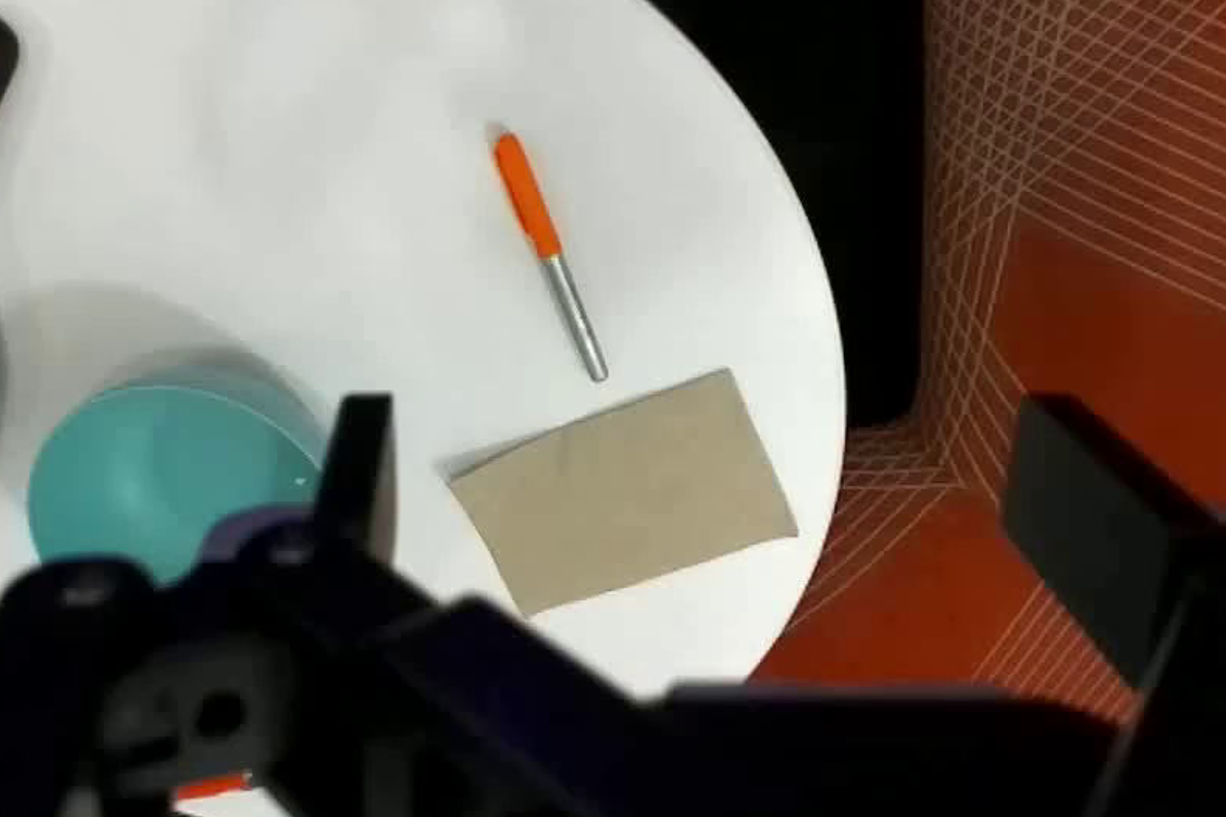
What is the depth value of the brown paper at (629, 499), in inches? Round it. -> 25 inches, roughly.
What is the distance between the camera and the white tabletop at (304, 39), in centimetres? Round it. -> Depth: 54 centimetres.
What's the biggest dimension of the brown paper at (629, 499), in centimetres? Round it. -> Best guess, 17 centimetres.
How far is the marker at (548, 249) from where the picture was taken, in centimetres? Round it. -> Approximately 57 centimetres.
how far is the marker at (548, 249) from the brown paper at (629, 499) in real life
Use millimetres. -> approx 159 millimetres
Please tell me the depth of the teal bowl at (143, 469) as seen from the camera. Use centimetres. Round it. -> I'd say 64 centimetres.
